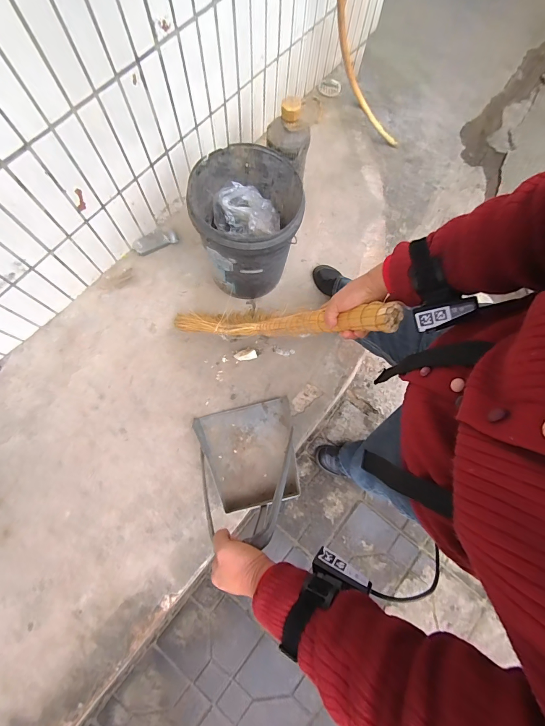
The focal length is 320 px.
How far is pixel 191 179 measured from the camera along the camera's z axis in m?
0.88

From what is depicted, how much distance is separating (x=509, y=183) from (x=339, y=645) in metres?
2.11

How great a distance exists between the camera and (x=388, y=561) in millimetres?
1109

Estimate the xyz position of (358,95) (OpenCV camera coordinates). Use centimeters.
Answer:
(37.9, -118.6, 144.7)

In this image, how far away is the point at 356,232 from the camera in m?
1.32

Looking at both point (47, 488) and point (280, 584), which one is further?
point (47, 488)

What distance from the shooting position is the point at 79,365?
1.08 metres

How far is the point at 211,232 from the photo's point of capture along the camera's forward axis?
82.9cm

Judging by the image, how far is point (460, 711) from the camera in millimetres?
208

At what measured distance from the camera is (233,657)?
3.361 feet

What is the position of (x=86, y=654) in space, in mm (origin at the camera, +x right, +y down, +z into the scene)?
(-525, 823, 899)

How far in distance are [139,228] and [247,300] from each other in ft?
1.53

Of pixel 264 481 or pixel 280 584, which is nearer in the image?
pixel 280 584

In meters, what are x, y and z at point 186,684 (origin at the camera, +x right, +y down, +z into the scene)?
(-0.271, 1.002, 0.999)

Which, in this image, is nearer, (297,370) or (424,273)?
(424,273)

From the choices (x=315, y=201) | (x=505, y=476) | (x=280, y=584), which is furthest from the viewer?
(x=315, y=201)

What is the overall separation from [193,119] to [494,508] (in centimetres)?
126.6

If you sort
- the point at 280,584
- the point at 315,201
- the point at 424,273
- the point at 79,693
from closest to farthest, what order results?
the point at 280,584
the point at 424,273
the point at 79,693
the point at 315,201

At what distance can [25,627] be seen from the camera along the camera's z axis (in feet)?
2.94

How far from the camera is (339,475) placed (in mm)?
1175

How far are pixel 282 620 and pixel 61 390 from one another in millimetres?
1030

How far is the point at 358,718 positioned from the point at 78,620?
1019 mm

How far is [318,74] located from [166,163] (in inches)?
34.94
